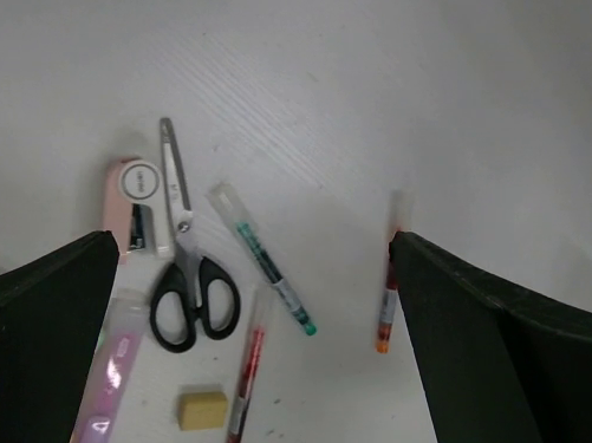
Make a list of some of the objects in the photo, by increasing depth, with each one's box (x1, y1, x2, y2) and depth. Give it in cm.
1. black scissors: [150, 118, 241, 353]; 31.4 cm
2. green pen: [208, 183, 317, 335]; 31.8 cm
3. yellow eraser: [178, 392, 228, 431]; 32.8 cm
4. red pen: [376, 190, 414, 353]; 38.5 cm

